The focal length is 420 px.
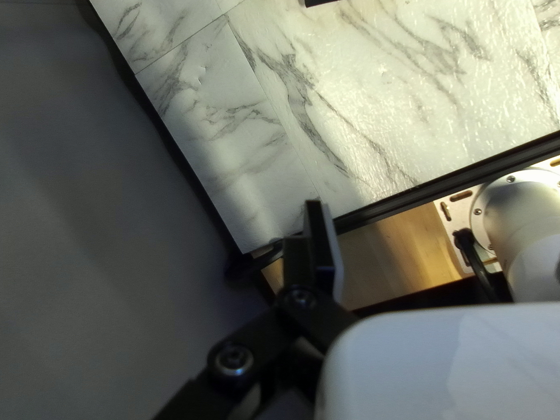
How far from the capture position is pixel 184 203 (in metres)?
0.640

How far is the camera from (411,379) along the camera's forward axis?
0.070 metres

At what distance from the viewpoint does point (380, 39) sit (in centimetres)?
51.2

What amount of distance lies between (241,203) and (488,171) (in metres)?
0.337

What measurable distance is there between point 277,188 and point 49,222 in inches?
11.85

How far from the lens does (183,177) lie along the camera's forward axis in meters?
0.657

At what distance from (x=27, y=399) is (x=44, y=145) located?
0.849ft

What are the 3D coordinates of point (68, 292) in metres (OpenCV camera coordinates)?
(-0.212, 0.083, 0.421)

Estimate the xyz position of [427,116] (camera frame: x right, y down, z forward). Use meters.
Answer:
(0.182, -0.115, 0.535)

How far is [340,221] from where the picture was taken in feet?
1.998

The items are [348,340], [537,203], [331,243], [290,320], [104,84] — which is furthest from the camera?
[104,84]

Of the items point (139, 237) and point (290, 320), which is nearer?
point (290, 320)

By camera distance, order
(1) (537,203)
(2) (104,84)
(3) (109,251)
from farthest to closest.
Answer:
1. (2) (104,84)
2. (3) (109,251)
3. (1) (537,203)

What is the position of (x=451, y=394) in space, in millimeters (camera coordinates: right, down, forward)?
(27, 29, 67)

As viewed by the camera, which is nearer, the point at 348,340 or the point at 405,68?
the point at 348,340

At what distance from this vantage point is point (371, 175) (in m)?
0.580

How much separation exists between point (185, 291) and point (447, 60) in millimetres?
436

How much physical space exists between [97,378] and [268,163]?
13.55 inches

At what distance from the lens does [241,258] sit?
67.8cm

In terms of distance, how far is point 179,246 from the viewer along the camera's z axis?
23.54 inches

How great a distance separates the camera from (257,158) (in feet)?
1.991

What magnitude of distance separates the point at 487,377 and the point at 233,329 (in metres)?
0.597

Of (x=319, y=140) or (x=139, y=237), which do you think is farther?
(x=319, y=140)
